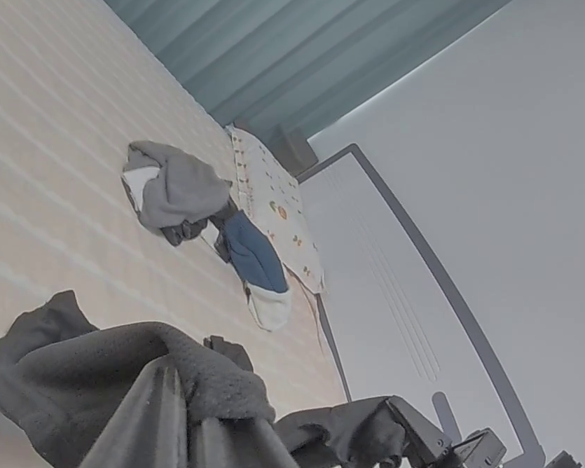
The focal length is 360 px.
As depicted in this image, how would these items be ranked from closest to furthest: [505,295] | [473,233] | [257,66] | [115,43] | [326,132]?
1. [115,43]
2. [505,295]
3. [473,233]
4. [257,66]
5. [326,132]

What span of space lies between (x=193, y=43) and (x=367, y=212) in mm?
1093

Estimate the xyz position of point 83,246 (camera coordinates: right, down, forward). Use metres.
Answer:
(-0.286, 0.024, 0.450)

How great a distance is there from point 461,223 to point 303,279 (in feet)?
1.92

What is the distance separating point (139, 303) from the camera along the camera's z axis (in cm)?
51.0

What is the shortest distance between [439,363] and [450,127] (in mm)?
1000

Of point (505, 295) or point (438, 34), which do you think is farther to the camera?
point (438, 34)

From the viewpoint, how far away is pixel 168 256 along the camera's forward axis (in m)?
0.65

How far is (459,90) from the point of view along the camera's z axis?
64.91 inches

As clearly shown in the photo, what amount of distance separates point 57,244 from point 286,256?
87.4 centimetres

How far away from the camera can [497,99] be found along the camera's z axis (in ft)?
4.91

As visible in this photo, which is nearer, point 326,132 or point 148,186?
point 148,186

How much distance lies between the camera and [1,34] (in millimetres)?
440

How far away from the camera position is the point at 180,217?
63.9cm

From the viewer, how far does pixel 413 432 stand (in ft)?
1.02

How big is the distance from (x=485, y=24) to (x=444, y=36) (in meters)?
0.26

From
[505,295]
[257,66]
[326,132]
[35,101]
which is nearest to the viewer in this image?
[35,101]

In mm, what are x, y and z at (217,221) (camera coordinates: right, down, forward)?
(-172, -27, 836)

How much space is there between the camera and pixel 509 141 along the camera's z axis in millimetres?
1351

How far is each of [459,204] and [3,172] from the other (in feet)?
4.53

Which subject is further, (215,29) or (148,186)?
(215,29)

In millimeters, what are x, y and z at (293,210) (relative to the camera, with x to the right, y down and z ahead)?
(7, -89, 1413)

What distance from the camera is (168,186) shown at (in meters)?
0.64
